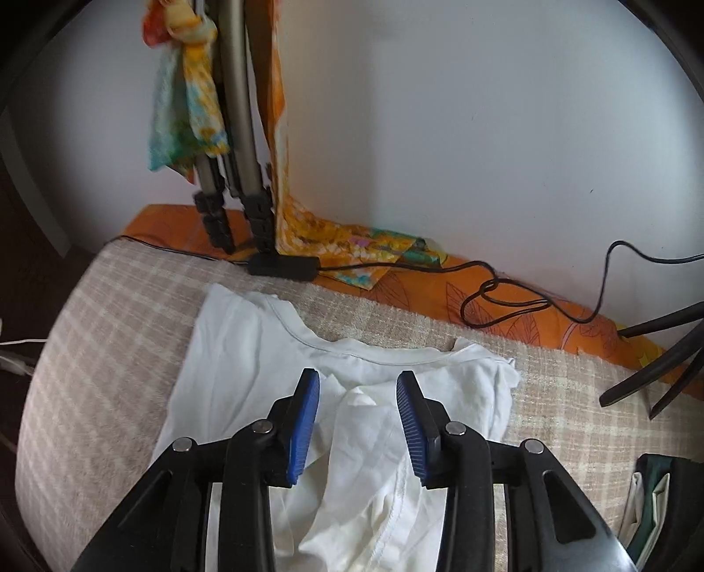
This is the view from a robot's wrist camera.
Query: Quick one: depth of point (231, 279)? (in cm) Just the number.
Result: 24.6
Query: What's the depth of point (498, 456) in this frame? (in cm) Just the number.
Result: 6.2
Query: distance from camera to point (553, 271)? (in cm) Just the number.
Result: 22.3
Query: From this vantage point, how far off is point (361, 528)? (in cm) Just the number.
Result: 12.3
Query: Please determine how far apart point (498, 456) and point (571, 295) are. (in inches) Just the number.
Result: 10.7
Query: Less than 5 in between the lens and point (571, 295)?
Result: No.
